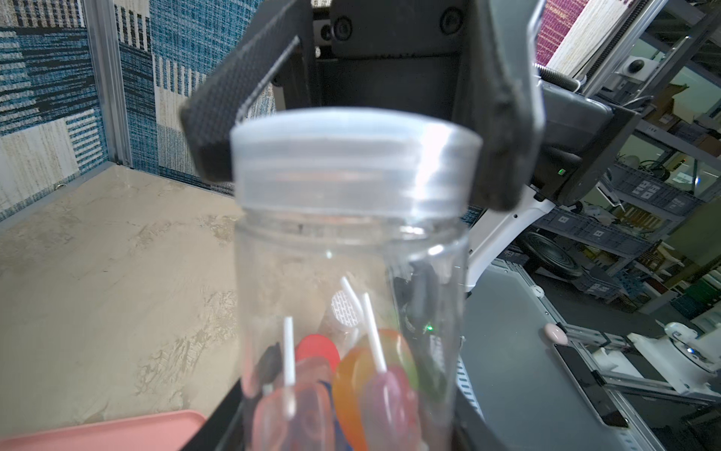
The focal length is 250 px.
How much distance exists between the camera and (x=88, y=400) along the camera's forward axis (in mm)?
295

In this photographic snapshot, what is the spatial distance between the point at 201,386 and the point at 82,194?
0.459 metres

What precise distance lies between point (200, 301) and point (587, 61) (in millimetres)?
880

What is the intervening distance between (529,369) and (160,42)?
1025mm

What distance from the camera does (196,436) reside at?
5.5cm

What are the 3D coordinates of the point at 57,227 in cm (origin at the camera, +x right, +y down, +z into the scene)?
(-50.7, 1.5, 43.8)

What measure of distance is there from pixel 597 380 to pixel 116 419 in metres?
0.918

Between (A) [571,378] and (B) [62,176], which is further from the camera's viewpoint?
(A) [571,378]

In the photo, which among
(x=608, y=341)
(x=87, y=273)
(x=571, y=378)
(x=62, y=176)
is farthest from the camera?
(x=608, y=341)

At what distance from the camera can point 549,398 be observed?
0.516 m

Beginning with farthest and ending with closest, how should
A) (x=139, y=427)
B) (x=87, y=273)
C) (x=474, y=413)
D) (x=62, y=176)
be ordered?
(x=62, y=176) > (x=87, y=273) > (x=139, y=427) > (x=474, y=413)

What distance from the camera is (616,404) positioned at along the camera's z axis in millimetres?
567

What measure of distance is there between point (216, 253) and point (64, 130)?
0.373 metres

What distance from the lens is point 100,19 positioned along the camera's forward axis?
48.7 centimetres

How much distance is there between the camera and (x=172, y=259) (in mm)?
468

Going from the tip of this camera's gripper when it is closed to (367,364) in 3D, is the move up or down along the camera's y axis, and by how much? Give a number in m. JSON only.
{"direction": "up", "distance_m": 0.019}

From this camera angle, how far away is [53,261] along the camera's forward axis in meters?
0.396

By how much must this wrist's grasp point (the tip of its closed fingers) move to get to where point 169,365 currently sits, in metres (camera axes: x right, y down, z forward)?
(-0.246, 0.139, 0.251)

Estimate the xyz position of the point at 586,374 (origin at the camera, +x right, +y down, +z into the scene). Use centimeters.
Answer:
(56.3, 34.6, 59.6)

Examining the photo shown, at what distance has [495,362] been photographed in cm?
54.1

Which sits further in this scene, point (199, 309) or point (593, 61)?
point (593, 61)

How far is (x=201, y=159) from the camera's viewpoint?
0.061 meters

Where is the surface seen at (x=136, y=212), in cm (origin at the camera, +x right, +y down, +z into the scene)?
(-43.5, -1.0, 51.9)

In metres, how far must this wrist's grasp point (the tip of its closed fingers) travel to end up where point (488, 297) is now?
0.754

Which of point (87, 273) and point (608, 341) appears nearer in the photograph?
point (87, 273)

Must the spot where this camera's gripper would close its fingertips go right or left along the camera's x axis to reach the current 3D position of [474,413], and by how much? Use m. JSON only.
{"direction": "right", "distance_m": 0.031}

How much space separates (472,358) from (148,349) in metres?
0.575
